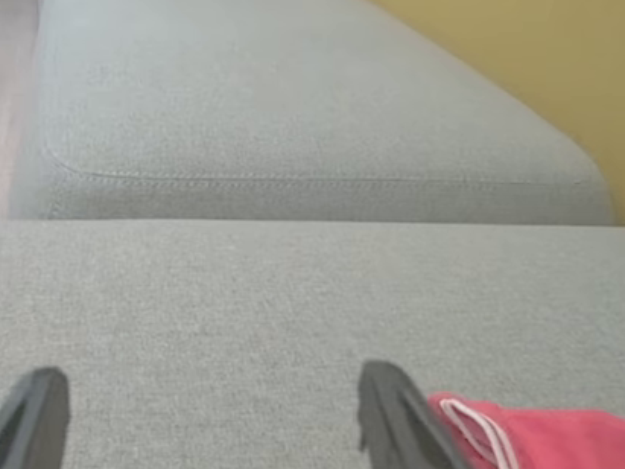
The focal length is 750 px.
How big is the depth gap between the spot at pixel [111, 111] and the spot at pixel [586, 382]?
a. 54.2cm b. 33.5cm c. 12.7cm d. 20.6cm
b
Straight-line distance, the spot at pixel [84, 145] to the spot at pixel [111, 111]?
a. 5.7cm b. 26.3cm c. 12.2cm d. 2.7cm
a
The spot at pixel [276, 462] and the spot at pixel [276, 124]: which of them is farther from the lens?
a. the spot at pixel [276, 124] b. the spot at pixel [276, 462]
a
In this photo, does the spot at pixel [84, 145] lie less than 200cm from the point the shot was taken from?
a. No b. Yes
b
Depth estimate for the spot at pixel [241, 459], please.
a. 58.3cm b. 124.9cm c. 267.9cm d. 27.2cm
d
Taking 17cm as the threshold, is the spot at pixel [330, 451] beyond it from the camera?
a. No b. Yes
b
